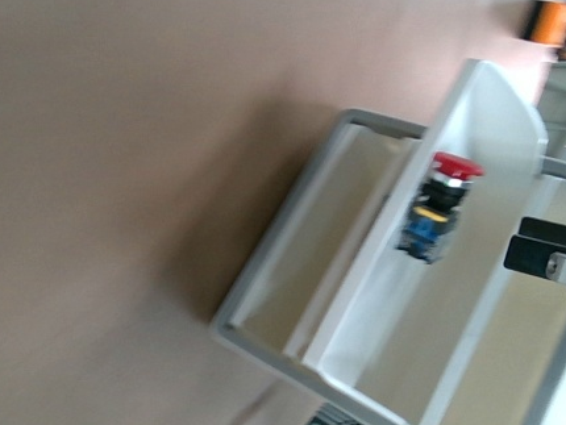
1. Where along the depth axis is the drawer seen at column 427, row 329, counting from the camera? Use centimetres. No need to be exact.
about 44 centimetres
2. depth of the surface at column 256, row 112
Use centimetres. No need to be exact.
about 44 centimetres
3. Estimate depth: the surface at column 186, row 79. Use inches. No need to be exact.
about 14 inches
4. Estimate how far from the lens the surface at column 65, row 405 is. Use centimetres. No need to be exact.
about 37 centimetres
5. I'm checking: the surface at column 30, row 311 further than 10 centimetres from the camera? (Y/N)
Y
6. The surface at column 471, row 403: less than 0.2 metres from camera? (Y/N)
N
